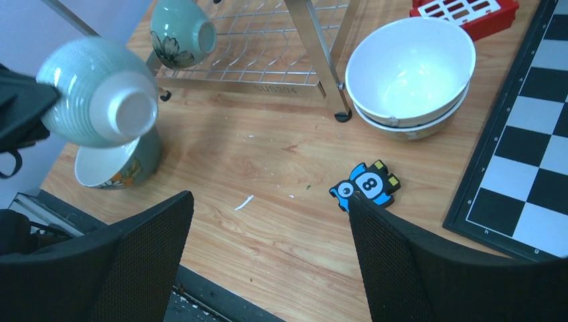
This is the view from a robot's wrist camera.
Lateral offset, tool tip to the plain bowl near 410,65 (cm)? Number only. Use signs: + is right. -> 14.9
The plain bowl near 410,65: how far in front of the fingers, along the direction the hand points (cm)? Number only. -> 20.4
